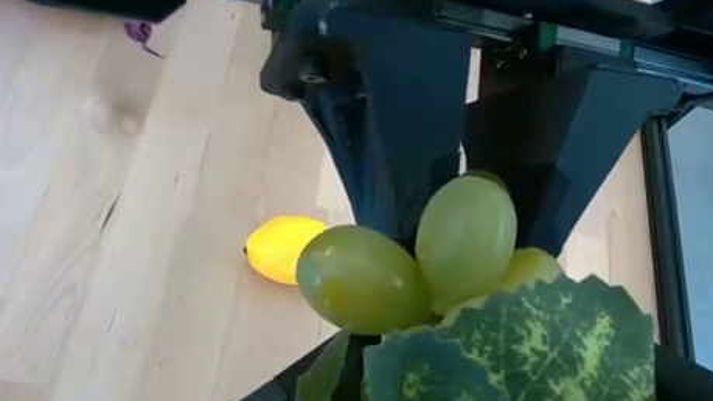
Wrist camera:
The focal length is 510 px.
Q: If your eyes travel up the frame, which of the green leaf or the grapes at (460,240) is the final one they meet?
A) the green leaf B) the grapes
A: B
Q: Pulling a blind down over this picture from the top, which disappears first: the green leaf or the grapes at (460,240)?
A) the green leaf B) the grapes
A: B
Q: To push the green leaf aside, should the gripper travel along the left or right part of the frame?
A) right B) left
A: A
